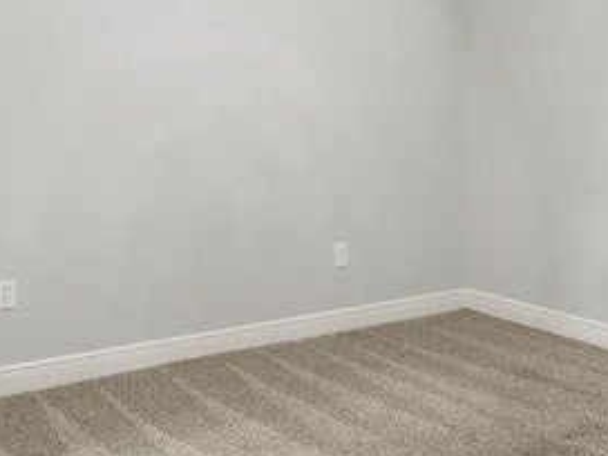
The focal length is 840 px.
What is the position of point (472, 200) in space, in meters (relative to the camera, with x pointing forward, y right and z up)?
(4.70, 0.97, 0.16)

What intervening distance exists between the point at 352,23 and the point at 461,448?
2.32m

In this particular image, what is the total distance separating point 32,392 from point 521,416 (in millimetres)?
1943

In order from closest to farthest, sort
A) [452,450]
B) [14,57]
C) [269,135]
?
[452,450], [14,57], [269,135]

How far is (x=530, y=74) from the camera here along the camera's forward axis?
167 inches

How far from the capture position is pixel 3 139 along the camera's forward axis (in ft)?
11.5

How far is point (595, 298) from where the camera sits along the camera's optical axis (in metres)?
4.01

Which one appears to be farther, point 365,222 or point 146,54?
point 365,222

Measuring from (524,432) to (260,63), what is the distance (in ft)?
6.92

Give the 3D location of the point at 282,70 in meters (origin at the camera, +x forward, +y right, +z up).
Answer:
(4.11, -0.10, 0.78)

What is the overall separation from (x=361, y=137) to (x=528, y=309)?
127 cm

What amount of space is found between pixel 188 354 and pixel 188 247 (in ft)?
1.59

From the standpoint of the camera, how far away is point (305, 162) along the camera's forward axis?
4.23 meters

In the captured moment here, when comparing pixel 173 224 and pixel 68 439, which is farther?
pixel 173 224

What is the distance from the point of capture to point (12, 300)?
359cm

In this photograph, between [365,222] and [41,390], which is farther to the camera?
[365,222]

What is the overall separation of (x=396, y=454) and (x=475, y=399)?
2.04 feet

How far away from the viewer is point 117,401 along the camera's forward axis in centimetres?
348

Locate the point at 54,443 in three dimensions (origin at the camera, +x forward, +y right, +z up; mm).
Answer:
(3076, -823, -716)

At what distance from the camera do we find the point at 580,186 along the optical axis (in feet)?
13.3

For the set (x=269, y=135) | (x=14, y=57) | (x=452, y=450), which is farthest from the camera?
(x=269, y=135)

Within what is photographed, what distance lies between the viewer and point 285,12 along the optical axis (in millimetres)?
4083

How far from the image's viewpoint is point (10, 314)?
3.59 metres
